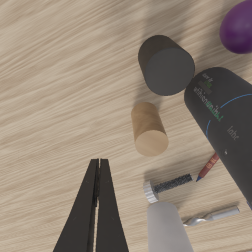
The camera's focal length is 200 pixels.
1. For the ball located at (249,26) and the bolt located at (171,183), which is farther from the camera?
The bolt.
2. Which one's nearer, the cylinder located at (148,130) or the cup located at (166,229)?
The cylinder.
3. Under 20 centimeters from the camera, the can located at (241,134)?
Yep.
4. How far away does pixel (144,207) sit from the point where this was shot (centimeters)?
Roughly 32.2 centimeters.
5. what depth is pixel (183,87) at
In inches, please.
Roughly 6.2 inches.
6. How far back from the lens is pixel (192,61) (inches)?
Roughly 5.8 inches.
